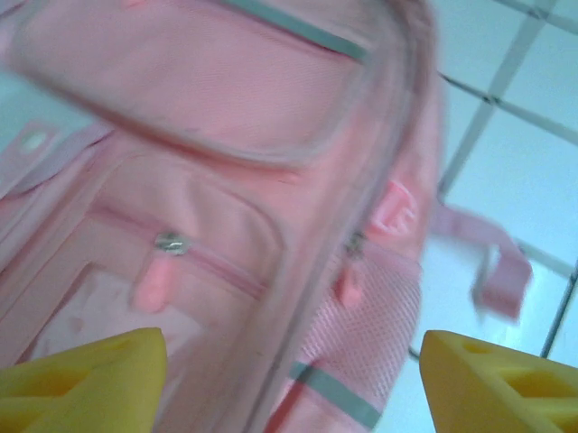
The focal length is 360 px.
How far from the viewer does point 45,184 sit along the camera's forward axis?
0.632ft

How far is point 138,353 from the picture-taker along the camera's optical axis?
78 millimetres

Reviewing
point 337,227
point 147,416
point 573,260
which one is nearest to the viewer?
point 147,416

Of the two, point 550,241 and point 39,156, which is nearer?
point 39,156

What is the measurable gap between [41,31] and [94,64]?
50 mm

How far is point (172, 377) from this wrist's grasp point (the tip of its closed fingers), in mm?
86

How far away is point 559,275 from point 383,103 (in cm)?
16.2

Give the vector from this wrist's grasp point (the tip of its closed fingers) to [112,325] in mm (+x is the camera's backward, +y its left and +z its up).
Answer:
(-67, 80, -14)

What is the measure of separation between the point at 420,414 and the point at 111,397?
0.661ft

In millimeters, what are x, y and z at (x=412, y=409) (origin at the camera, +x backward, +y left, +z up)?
(-212, -75, -115)

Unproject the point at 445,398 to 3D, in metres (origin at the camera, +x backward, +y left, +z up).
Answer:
(-0.083, -0.037, -0.042)

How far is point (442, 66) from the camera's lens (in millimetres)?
285

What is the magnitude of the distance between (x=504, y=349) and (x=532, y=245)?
7.73 inches

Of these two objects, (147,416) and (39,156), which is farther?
(39,156)

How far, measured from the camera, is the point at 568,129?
26.3 centimetres

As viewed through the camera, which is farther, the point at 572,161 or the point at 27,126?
the point at 572,161

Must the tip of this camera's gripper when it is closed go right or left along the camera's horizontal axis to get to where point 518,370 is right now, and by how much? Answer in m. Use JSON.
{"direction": "right", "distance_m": 0.046}

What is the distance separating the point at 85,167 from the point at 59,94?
50 mm

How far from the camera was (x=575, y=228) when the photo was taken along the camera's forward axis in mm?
240

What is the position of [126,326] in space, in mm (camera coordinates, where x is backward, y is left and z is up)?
(-160, 72, -49)

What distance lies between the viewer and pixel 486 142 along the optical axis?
0.263 m

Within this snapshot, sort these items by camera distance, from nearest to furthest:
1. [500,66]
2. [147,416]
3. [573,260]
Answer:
1. [147,416]
2. [573,260]
3. [500,66]

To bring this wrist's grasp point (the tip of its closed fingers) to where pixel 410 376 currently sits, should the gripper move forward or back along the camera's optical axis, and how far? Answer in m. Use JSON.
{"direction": "forward", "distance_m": 0.124}

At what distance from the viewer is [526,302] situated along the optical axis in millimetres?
227

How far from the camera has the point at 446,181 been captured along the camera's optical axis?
25.4 cm

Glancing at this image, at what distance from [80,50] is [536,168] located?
1.034 feet

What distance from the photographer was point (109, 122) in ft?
0.655
